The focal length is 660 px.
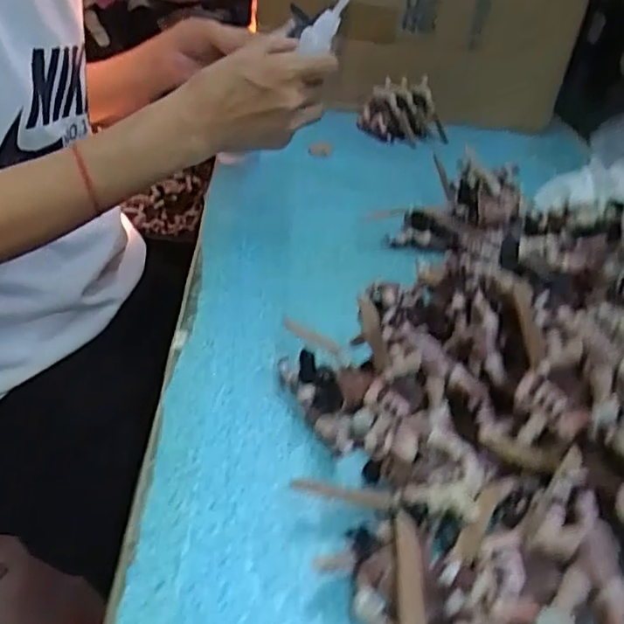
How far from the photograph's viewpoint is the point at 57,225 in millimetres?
432

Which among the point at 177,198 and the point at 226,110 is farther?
the point at 177,198

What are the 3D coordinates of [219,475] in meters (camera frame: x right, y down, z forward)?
(-0.043, 0.076, 0.307)

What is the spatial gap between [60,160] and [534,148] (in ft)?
1.775

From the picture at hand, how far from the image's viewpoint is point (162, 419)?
1.107ft

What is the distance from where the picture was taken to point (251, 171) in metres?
0.614

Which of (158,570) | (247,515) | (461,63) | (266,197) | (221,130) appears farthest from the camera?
(461,63)

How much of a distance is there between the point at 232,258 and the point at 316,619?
11.11 inches

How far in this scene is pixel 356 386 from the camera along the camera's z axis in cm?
34.3

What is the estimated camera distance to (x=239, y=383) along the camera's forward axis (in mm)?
365

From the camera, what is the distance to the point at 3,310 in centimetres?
54.4

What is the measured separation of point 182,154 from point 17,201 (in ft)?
0.361

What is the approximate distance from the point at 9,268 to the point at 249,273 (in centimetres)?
23.2

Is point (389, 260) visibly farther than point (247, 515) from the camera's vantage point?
Yes

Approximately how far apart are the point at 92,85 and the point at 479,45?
1.371 feet

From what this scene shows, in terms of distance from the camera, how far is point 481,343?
33.2 centimetres

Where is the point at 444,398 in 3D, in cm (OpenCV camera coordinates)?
(6.4, 4.2, 31.9)

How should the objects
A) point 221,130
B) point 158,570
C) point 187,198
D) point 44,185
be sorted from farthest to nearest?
1. point 187,198
2. point 221,130
3. point 44,185
4. point 158,570

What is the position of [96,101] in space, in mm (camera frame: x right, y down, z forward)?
(-236, -230, 722)

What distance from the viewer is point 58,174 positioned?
1.364ft

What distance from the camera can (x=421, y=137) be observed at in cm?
72.5

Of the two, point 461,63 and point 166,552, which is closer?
point 166,552

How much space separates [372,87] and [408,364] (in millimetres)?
465
